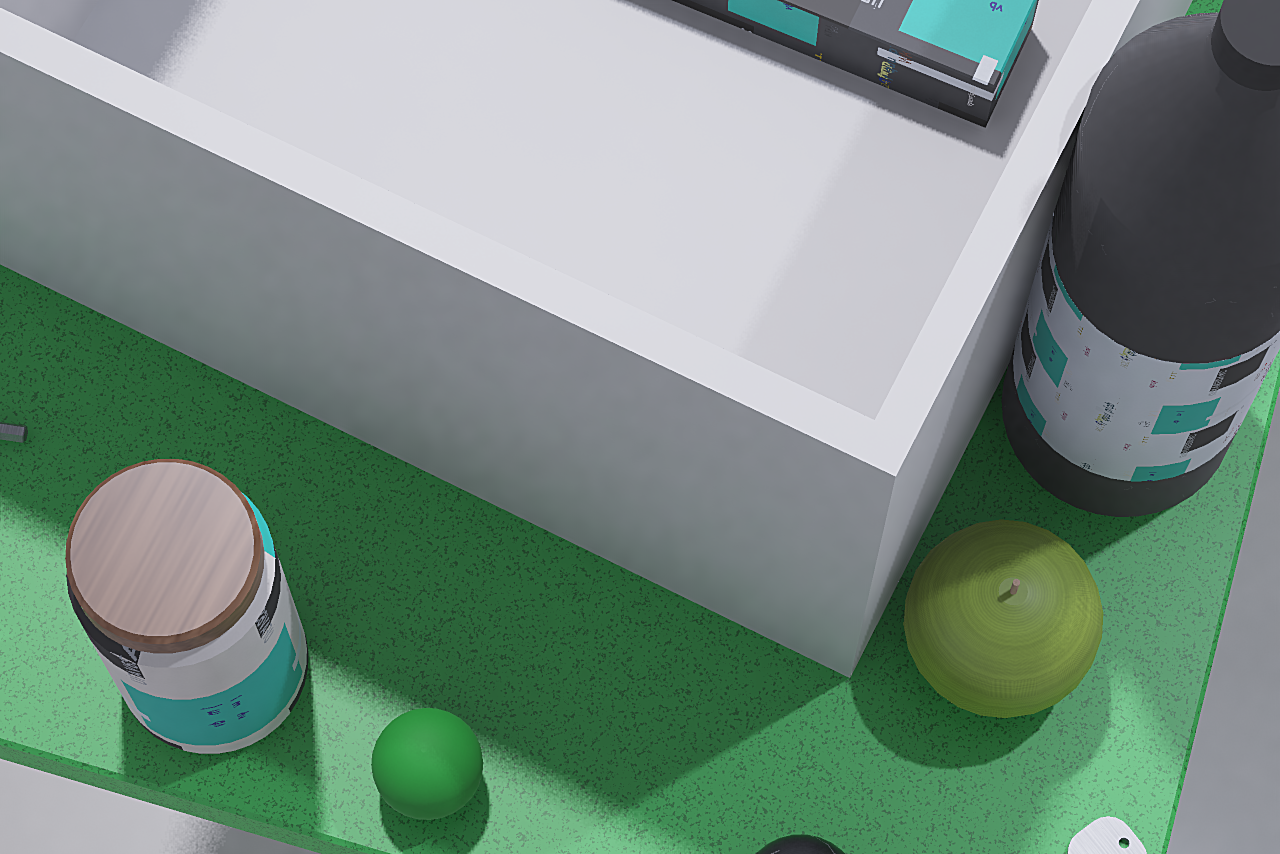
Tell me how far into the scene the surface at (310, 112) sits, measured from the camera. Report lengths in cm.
122.6 centimetres
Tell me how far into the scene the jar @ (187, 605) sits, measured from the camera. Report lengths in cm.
101.5 centimetres
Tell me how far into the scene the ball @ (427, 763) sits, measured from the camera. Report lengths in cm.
109.7 centimetres
